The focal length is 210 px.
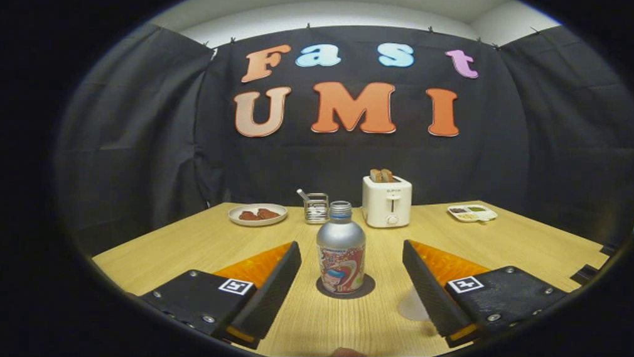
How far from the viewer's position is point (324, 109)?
2.663ft

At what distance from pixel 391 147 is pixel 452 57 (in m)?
0.628

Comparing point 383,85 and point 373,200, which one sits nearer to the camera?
point 373,200

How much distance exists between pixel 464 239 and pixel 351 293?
1.114 ft

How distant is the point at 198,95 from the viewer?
898mm

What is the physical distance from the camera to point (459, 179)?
0.742m

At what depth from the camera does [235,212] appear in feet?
2.323

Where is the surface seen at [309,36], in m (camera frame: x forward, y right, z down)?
(0.765, -0.066, -0.782)

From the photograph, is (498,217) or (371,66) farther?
(371,66)

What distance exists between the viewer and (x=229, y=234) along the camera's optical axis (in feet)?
1.785

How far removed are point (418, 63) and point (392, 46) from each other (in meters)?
0.155

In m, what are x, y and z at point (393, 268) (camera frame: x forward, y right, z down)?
(0.338, 0.139, 0.199)

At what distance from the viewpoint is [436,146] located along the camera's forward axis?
29.22 inches

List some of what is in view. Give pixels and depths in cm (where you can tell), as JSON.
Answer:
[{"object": "dark round coaster", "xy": [369, 286], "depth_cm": 29.0}, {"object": "small wire holder", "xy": [316, 208]}, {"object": "silver bottle", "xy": [341, 249], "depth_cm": 25.3}, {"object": "small tray", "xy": [472, 213]}, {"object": "white toaster", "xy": [386, 202], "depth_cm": 51.0}, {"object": "wooden table", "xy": [522, 240]}]

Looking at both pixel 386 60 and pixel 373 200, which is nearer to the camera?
pixel 373 200

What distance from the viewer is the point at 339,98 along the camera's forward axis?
2.596 feet

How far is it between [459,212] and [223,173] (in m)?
1.058

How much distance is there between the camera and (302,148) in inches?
33.88
